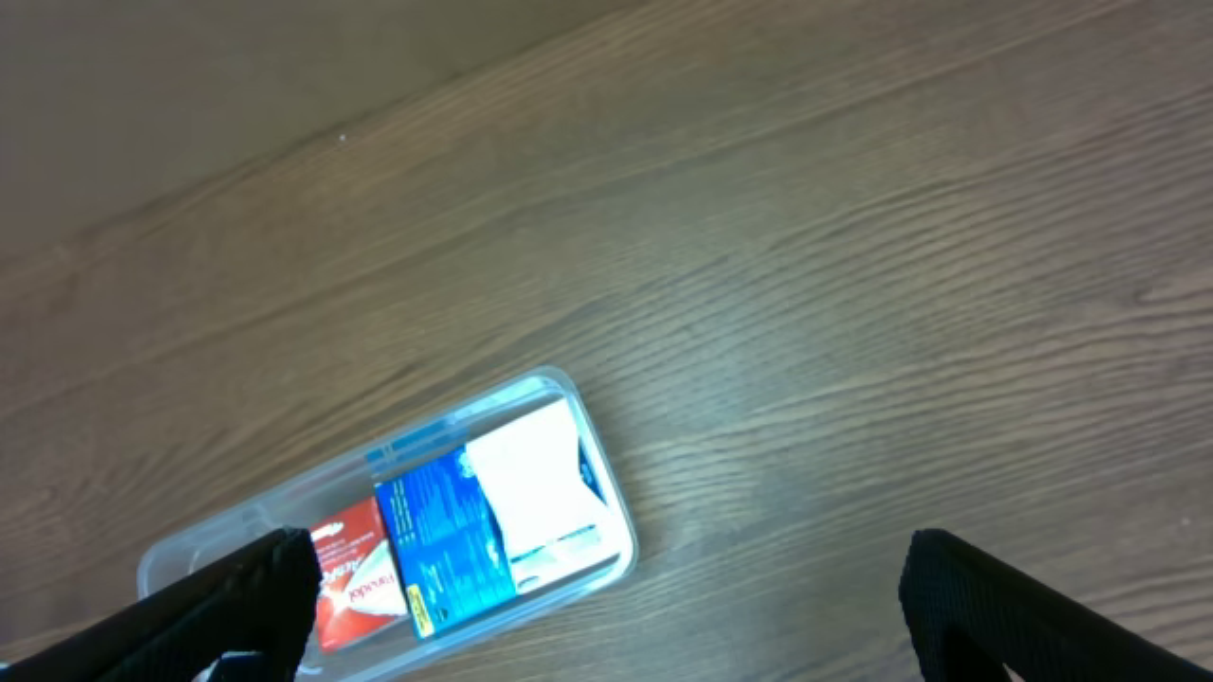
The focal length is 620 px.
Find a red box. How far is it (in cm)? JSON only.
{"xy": [361, 607], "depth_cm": 43.4}
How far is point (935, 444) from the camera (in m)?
0.410
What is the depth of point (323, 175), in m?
0.575
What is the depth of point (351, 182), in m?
0.566
